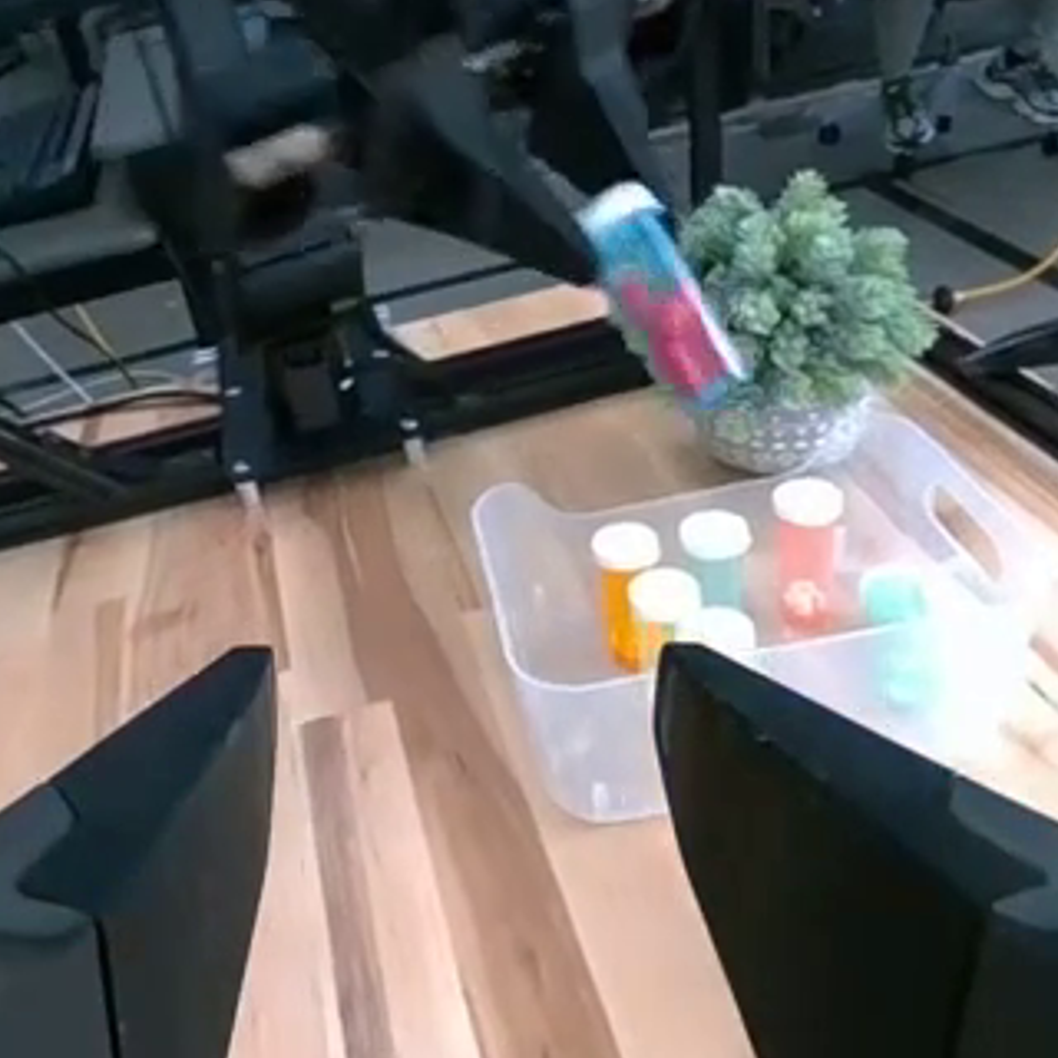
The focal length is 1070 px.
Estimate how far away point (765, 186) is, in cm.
308.7
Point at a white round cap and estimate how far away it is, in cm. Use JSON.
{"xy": [712, 530], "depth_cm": 44.7}
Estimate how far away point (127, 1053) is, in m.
0.062
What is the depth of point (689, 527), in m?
0.453
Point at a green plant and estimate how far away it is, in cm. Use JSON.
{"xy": [808, 289], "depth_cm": 51.0}
